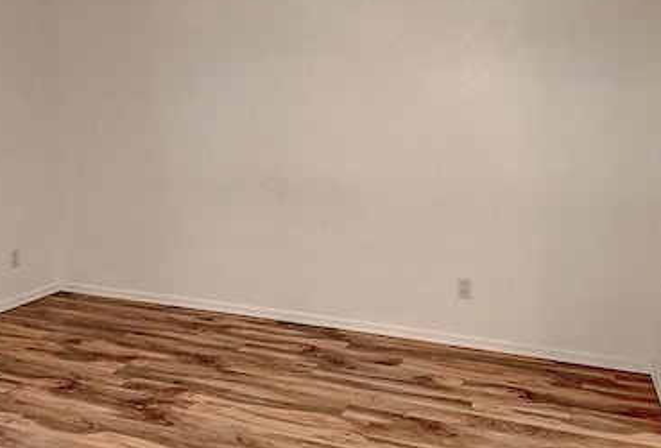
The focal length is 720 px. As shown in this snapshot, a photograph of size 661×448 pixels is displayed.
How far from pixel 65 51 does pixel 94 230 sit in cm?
129

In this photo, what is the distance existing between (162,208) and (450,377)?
223 centimetres

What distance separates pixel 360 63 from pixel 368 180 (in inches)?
27.2

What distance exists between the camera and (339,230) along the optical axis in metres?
4.42

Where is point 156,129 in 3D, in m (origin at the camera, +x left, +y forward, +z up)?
(1.18, 4.76, 0.64)

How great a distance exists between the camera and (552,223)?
3979mm

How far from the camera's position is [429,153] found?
13.6 ft

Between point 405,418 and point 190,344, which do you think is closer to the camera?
point 405,418

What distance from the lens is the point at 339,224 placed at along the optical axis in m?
4.42

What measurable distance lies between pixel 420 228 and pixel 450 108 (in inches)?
28.1

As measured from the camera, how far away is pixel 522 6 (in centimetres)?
385

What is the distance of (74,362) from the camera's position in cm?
383

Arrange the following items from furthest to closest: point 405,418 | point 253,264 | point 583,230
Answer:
1. point 253,264
2. point 583,230
3. point 405,418

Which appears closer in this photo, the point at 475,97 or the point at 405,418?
the point at 405,418

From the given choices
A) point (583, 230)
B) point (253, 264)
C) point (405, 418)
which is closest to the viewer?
point (405, 418)

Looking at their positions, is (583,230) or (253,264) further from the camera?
(253,264)

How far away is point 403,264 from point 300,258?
669 mm

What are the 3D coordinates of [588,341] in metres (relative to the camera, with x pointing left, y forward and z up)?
(-1.36, 4.00, -0.61)

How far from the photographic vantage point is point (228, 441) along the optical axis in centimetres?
300

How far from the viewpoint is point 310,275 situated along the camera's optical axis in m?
4.53

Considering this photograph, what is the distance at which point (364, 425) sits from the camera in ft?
10.5

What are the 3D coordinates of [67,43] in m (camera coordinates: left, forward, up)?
(1.86, 4.86, 1.27)

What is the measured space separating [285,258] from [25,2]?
2493 mm
